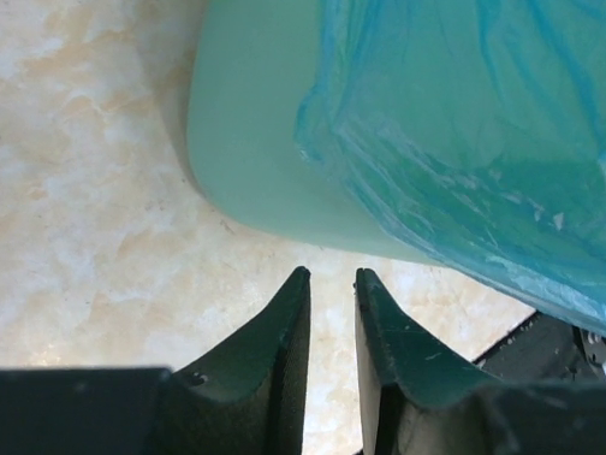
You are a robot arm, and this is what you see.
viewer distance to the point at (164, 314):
271 mm
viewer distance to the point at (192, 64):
276 mm
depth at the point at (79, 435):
35 mm
